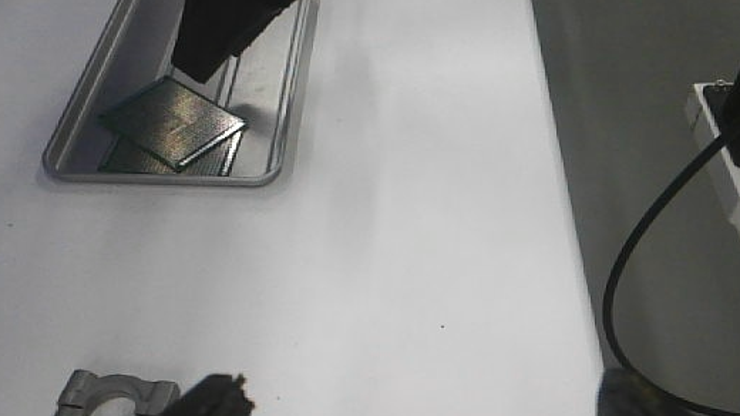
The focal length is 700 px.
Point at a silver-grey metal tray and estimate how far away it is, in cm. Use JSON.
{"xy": [258, 84], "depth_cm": 49.6}
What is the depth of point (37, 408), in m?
0.34
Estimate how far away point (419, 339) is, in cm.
37.1
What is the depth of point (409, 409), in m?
0.34
